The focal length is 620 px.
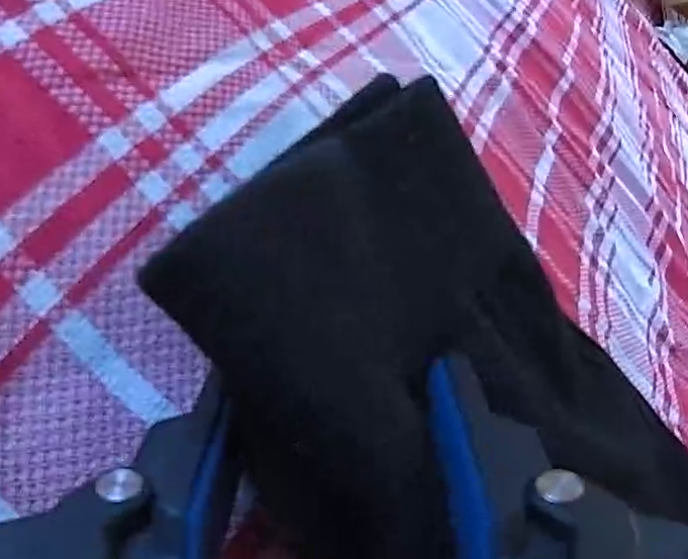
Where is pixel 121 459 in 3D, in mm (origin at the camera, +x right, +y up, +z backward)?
(-41, -35, -108)

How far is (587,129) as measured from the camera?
392mm

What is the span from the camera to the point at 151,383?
11.9 cm

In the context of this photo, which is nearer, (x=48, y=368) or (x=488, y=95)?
(x=48, y=368)

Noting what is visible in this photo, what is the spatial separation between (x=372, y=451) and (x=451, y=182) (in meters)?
0.076

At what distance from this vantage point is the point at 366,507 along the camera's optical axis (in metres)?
0.109

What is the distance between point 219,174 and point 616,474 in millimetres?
147

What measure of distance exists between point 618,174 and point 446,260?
303 millimetres

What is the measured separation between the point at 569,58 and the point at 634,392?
336mm

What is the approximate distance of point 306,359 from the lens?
10.9 centimetres

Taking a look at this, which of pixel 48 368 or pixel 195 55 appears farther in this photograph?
pixel 195 55

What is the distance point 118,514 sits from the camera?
7.3 centimetres

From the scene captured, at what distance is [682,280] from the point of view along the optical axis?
0.381 m

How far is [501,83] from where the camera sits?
0.323 meters

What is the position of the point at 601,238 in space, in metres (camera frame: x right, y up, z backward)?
(0.140, 0.020, -0.316)

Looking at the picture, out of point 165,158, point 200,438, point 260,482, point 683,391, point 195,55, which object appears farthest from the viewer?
point 683,391

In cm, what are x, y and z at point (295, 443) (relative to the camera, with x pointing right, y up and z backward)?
(-0.8, -2.9, -10.5)

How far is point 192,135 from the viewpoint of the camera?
15.1 cm

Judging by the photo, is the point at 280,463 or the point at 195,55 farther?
the point at 195,55

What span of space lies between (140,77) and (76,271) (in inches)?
2.34

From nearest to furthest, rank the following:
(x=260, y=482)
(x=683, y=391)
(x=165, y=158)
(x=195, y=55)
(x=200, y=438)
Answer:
(x=200, y=438), (x=260, y=482), (x=165, y=158), (x=195, y=55), (x=683, y=391)

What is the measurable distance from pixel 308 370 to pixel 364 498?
26mm

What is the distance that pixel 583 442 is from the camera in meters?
0.168
